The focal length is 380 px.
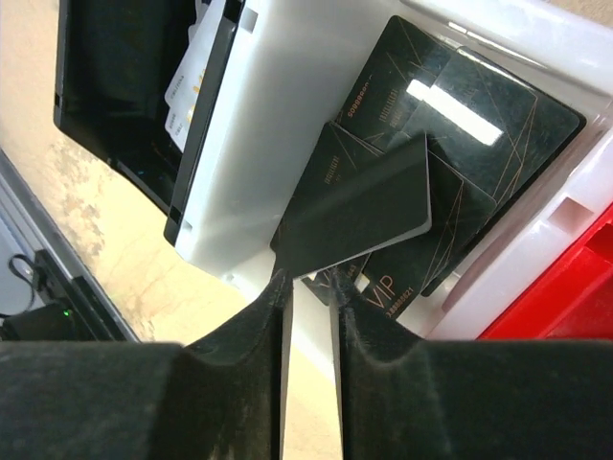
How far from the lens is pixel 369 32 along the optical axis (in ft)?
0.528

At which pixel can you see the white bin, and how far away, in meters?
(279,126), 0.163 meters

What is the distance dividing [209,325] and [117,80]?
0.630 ft

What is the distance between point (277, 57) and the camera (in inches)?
5.35

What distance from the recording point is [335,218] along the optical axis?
0.179 m

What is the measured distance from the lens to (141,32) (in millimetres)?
217

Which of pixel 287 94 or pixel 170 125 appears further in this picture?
pixel 170 125

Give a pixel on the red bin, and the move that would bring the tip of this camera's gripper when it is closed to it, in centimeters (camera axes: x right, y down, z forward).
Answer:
[564,297], offset (6.3, 0.0, -5.8)

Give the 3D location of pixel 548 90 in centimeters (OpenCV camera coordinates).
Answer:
(8.7, -5.4, 13.8)

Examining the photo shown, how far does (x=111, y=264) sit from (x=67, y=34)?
0.822 ft

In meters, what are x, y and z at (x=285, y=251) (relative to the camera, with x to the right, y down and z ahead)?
(-0.014, 0.009, 0.200)

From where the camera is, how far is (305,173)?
7.97 inches

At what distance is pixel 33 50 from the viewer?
37.6 cm

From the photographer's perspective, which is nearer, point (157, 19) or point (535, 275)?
point (535, 275)

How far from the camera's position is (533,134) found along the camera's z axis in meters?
0.141

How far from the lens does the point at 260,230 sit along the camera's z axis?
20.9 cm

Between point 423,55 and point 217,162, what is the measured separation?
0.097m

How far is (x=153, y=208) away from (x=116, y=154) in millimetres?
73

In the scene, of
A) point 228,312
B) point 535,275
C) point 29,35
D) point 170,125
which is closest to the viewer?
point 535,275

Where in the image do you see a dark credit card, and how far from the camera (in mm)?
(359,216), 166 mm
